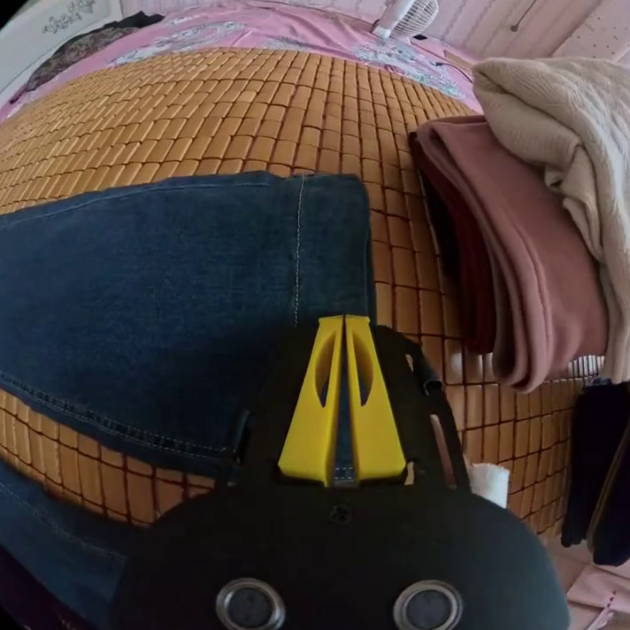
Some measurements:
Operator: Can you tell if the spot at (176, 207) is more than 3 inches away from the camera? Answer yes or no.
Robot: Yes
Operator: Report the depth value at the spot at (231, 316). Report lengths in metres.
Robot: 0.141 metres
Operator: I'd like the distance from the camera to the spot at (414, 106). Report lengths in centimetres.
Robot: 27.8 centimetres
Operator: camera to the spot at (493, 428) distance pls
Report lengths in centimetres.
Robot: 15.6 centimetres
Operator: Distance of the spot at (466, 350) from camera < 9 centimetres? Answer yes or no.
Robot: No
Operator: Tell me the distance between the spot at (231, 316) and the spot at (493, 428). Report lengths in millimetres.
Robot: 215 millimetres
